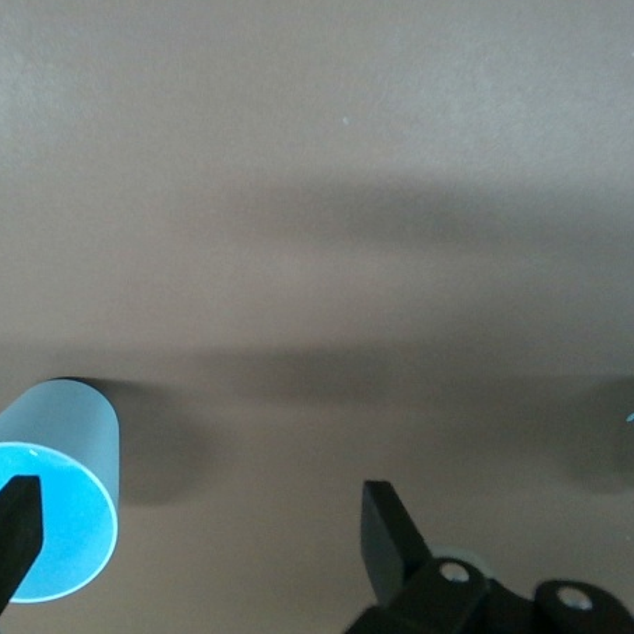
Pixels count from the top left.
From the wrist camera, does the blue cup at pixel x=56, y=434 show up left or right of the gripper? Left
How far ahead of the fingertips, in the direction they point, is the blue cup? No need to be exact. Roughly 60 millimetres
